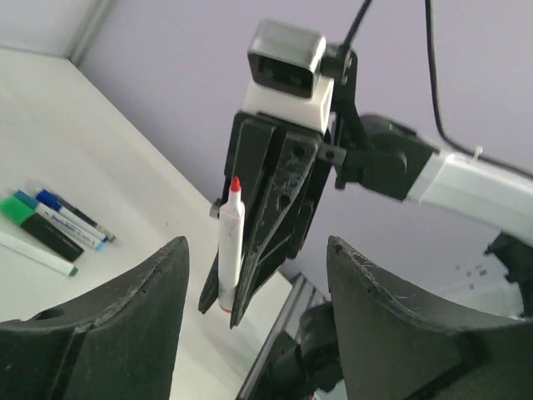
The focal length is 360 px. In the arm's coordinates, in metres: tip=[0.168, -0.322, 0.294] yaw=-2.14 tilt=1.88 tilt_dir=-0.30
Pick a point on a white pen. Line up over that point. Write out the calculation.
White pen: at (231, 216)
Spot straight below the gripper: below the image
Error right in the image ≈ -0.008 m
Error up in the image ≈ 0.031 m
Image right, in the arm's axes = (cos(yaw), sin(yaw)) = (cos(-2.14), sin(-2.14)) = (-0.539, -0.842)
Image up, in the arm's axes = (-sin(yaw), cos(yaw)) = (0.842, -0.539)
Move = error right · image right + error up · image up = -0.008 · (-0.539, -0.842) + 0.031 · (0.842, -0.539) = (0.030, -0.010) m
Target = tip + move = (0.168, -0.322) + (0.030, -0.010) = (0.198, -0.332) m
Distance to move = √(0.030² + (-0.010)²) = 0.032 m
Lined up to begin with (within 0.02 m)? 0.032 ≥ 0.02, so no
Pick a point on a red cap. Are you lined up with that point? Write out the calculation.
Red cap: at (234, 181)
Spot straight below the gripper: below the image
Error right in the image ≈ -0.019 m
Error up in the image ≈ 0.031 m
Image right, in the arm's axes = (cos(yaw), sin(yaw)) = (cos(-2.14), sin(-2.14)) = (-0.539, -0.842)
Image up, in the arm's axes = (-sin(yaw), cos(yaw)) = (0.842, -0.539)
Move = error right · image right + error up · image up = -0.019 · (-0.539, -0.842) + 0.031 · (0.842, -0.539) = (0.036, -0.001) m
Target = tip + move = (0.168, -0.322) + (0.036, -0.001) = (0.204, -0.323) m
Distance to move = √(0.036² + (-0.001)²) = 0.036 m
Lined up (within 0.02 m)? 0.036 ≥ 0.02, so no
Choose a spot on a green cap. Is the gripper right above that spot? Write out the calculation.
Green cap: at (16, 210)
Spot straight below the gripper: below the image
Error right in the image ≈ -0.148 m
Error up in the image ≈ 0.237 m
Image right, in the arm's axes = (cos(yaw), sin(yaw)) = (cos(-2.14), sin(-2.14)) = (-0.539, -0.842)
Image up, in the arm's axes = (-sin(yaw), cos(yaw)) = (0.842, -0.539)
Move = error right · image right + error up · image up = -0.148 · (-0.539, -0.842) + 0.237 · (0.842, -0.539) = (0.279, -0.003) m
Target = tip + move = (0.168, -0.322) + (0.279, -0.003) = (0.447, -0.325) m
Distance to move = √(0.279² + (-0.003)²) = 0.279 m
Lined up (within 0.02 m)? 0.279 ≥ 0.02, so no
